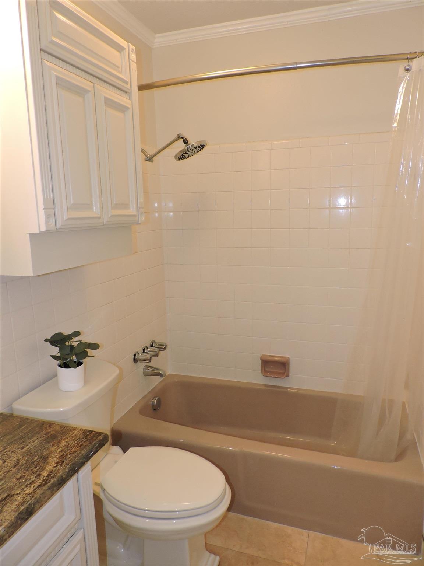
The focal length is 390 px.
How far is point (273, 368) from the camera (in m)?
2.361
